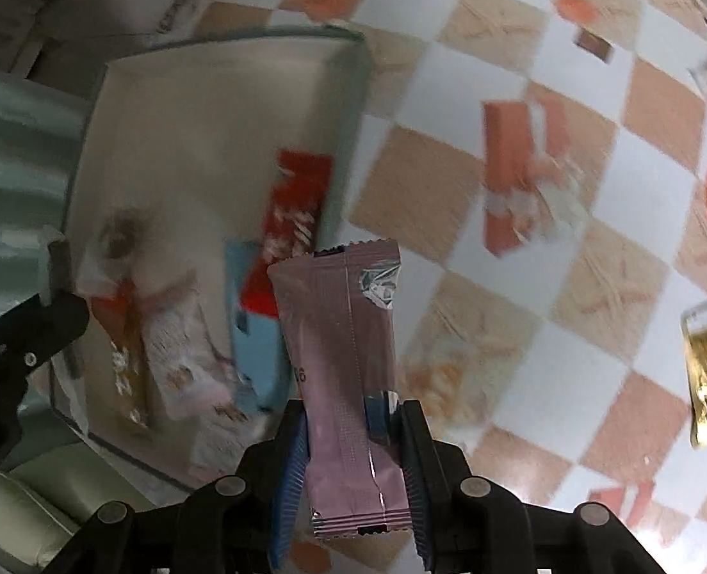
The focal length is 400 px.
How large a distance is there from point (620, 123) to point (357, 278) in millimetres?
213

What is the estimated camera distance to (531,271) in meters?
0.205

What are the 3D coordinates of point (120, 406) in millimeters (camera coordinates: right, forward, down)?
(-178, 251, 89)

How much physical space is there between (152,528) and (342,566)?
221 mm

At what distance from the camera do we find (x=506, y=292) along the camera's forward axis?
0.208 metres

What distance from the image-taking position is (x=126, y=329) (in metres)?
0.231

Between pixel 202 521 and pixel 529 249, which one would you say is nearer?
pixel 202 521

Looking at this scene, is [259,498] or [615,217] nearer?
[259,498]

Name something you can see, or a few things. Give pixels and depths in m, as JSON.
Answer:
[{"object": "pink packet", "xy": [348, 365], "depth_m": 0.111}, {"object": "tray", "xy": [196, 84], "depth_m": 0.242}]

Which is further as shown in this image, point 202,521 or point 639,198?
point 639,198

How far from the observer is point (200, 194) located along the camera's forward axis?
24.0 cm

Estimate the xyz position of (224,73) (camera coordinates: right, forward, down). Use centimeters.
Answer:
(-9.0, 23.8, -15.2)

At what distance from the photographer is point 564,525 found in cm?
6.3

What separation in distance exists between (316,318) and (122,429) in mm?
243

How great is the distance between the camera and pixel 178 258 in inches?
9.45

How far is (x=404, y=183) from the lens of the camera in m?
0.221

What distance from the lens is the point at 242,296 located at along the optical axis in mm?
214
